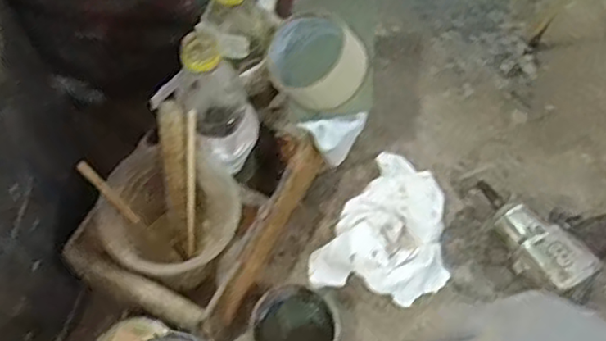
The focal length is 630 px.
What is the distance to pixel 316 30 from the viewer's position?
608 mm

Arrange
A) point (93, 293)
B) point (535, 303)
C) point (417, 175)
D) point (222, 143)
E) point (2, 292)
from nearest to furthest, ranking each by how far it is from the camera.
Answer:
point (535, 303) → point (2, 292) → point (222, 143) → point (93, 293) → point (417, 175)

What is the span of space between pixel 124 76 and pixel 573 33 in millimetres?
579

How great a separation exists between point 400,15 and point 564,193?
0.310m

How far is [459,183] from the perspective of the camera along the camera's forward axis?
71.5 cm

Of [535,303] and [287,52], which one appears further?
[287,52]

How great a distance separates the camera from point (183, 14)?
64.9 cm

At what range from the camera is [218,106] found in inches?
21.50

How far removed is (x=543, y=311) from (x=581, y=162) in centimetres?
48.1

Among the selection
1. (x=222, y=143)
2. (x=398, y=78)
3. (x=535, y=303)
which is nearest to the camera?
(x=535, y=303)

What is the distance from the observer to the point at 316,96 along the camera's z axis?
1.960 feet

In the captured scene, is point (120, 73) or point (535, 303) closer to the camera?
point (535, 303)

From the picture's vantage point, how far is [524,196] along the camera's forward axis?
2.344 ft

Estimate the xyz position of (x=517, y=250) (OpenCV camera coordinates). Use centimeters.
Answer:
(22.0, 8.2, 64.5)

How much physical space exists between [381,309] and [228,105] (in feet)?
0.859

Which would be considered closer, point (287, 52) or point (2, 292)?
point (2, 292)

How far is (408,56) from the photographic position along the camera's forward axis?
0.803 meters

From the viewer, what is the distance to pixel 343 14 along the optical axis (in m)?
0.601

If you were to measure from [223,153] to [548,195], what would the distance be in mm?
384

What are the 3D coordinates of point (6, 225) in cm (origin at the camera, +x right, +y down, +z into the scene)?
(-22.4, 4.2, 47.5)

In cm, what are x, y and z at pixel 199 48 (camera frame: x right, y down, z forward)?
(-8.4, -9.8, 50.8)

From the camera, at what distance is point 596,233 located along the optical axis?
0.660m

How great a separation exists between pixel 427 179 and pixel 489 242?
9.4 centimetres
